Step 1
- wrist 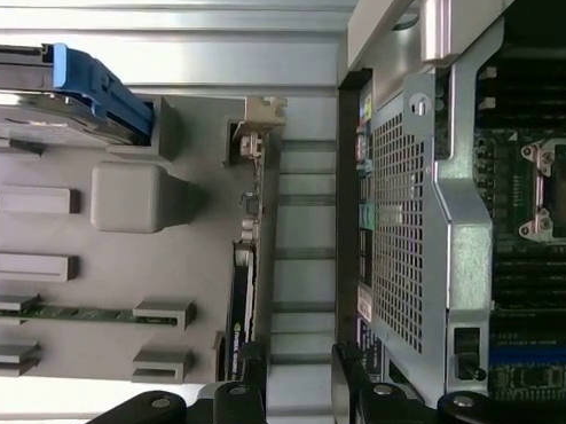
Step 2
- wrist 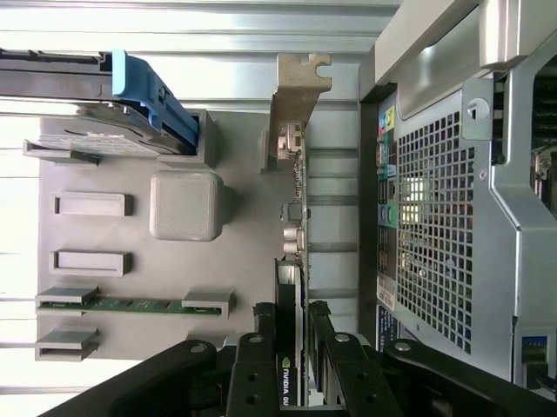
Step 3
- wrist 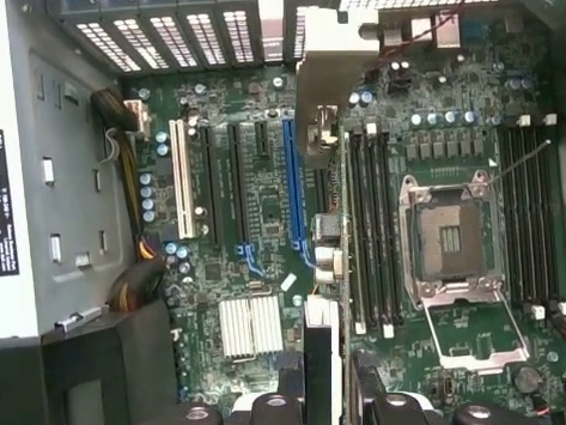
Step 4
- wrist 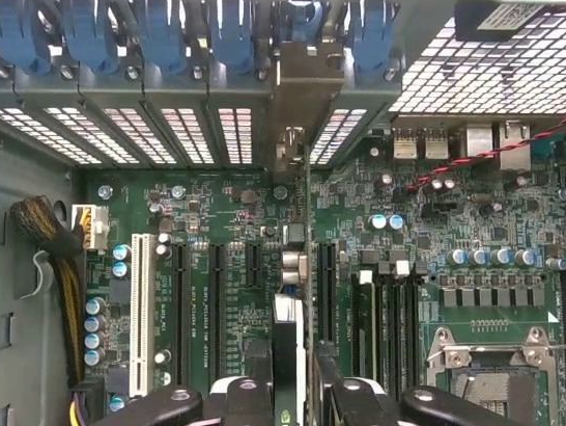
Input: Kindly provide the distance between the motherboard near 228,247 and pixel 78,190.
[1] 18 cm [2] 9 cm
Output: [2] 9 cm
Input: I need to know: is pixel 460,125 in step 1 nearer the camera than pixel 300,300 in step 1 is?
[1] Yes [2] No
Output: [1] Yes
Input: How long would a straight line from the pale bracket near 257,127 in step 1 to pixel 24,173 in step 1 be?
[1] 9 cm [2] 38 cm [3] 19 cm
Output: [3] 19 cm
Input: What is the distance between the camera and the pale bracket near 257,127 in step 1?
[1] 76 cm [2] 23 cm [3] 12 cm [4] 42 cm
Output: [2] 23 cm
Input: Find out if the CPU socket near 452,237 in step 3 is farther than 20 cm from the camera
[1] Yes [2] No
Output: [1] Yes
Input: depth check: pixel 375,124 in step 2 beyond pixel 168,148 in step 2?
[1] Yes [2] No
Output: [1] Yes
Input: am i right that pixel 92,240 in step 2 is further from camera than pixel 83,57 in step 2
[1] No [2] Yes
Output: [2] Yes
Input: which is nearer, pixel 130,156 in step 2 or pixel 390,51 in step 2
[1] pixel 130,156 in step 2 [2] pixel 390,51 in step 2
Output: [2] pixel 390,51 in step 2
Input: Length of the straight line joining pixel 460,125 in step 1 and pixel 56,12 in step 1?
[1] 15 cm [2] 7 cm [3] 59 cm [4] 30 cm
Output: [4] 30 cm
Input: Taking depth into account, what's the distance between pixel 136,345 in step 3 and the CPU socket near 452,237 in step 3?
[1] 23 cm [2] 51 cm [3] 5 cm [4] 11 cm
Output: [1] 23 cm
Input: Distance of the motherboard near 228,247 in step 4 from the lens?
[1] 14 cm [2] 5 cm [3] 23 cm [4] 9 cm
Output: [3] 23 cm
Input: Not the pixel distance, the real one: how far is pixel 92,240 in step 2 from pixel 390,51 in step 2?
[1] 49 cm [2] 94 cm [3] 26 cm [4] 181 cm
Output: [3] 26 cm
